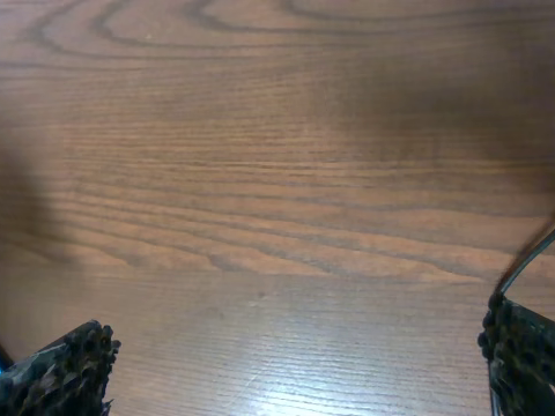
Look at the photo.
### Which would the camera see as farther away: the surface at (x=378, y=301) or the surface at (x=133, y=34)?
the surface at (x=133, y=34)

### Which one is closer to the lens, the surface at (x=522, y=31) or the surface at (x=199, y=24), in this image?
the surface at (x=522, y=31)

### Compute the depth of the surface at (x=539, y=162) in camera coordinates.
261mm

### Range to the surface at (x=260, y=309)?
298mm

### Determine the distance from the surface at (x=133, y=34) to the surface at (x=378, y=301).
346mm

